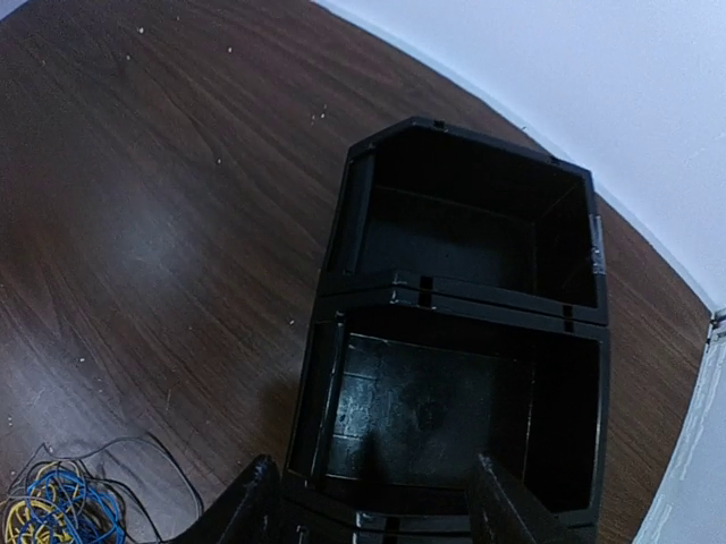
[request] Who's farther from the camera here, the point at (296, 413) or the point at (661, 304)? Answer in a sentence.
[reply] The point at (661, 304) is the more distant one.
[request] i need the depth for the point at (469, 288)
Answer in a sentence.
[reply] I'd say 0.20 meters.
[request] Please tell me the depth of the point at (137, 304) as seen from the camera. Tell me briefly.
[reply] 0.24 meters.
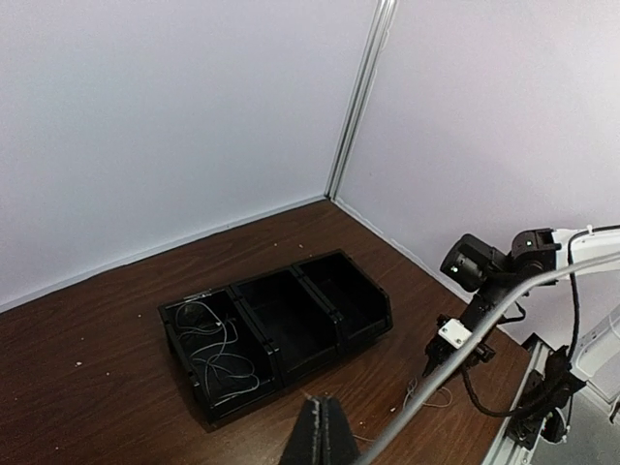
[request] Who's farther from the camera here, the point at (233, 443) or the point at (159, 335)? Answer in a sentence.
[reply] The point at (159, 335) is the more distant one.
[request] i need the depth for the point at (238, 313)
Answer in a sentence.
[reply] I'd say 0.47 meters.
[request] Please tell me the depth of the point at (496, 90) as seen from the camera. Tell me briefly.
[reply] 0.58 meters.
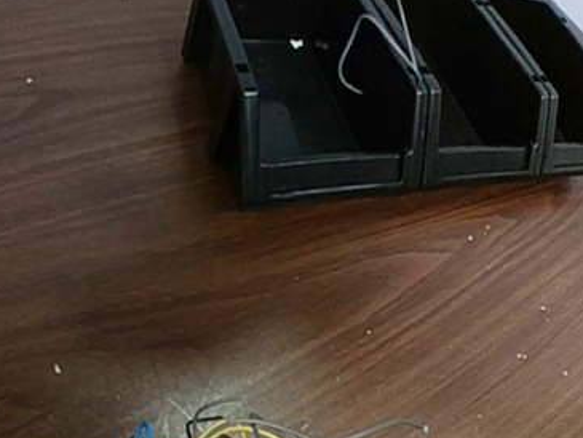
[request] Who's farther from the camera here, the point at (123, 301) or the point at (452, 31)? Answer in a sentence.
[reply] The point at (452, 31) is the more distant one.
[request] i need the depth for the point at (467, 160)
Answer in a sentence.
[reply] I'd say 0.35 meters.
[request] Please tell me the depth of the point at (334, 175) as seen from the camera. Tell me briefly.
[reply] 0.31 meters.
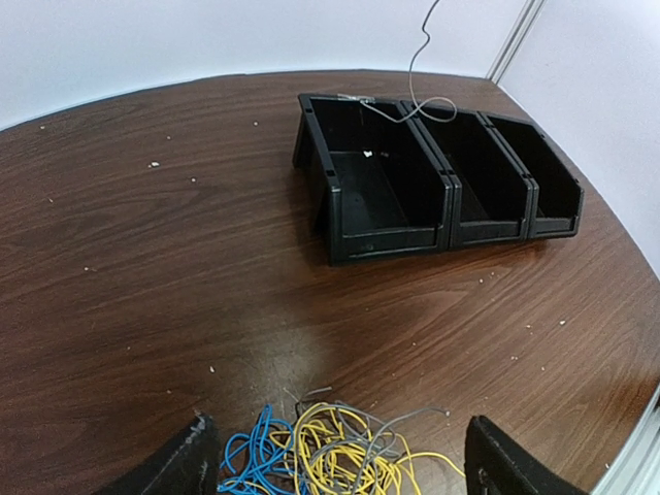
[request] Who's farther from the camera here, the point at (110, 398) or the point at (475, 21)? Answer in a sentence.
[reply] The point at (475, 21) is the more distant one.
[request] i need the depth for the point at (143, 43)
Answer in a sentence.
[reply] I'd say 0.38 meters.
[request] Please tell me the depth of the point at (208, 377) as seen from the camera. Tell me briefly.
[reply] 0.24 meters.
